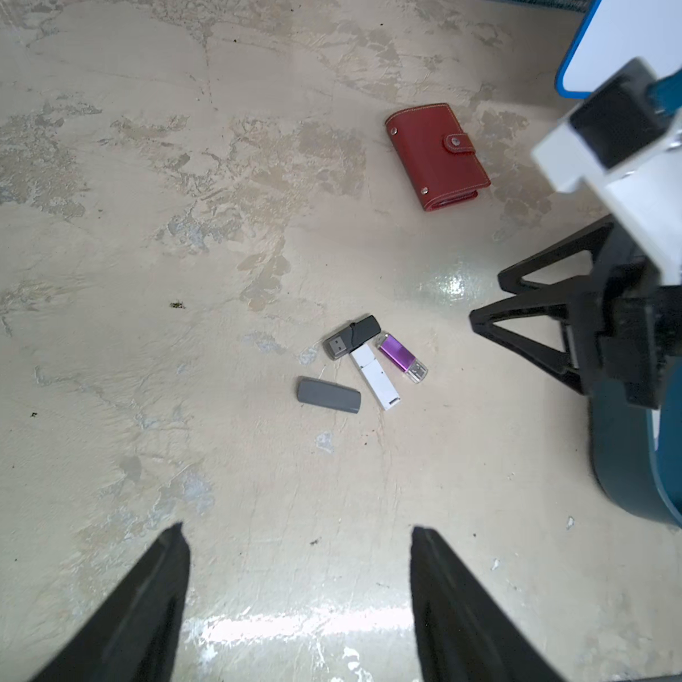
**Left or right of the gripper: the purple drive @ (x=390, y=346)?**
right

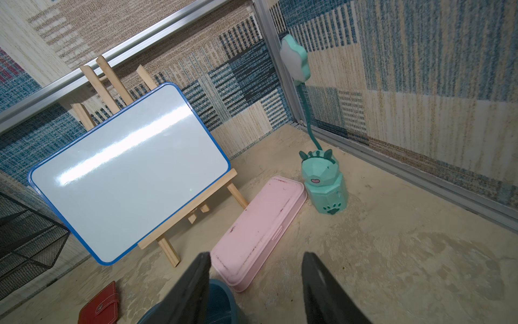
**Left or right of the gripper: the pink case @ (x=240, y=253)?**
left

